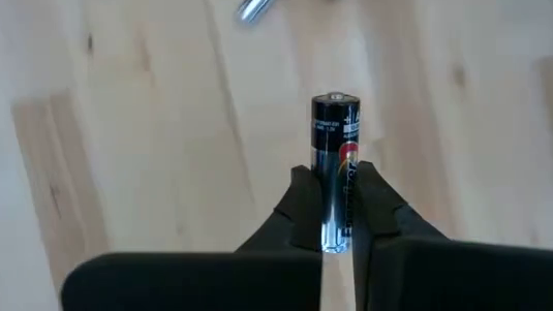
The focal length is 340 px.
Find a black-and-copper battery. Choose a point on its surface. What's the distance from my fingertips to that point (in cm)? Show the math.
Where the fingertips would meet: pixel (318, 186), depth ≈ 10.9 cm
Black-and-copper battery: pixel (335, 105), depth ≈ 9.0 cm
Ahead = object depth - fingertip depth = 9.0 - 10.9 = -1.9 cm
Right of the fingertips ≈ 0.3 cm
Down from the fingertips ≈ -2.5 cm
Distance = sqrt(ahead^2 + right^2 + down^2) = sqrt((-1.9)^2 + 0.3^2 + (-2.5)^2) = 3.2 cm
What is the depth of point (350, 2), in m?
0.21
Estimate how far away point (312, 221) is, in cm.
7.0
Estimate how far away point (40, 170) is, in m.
0.20
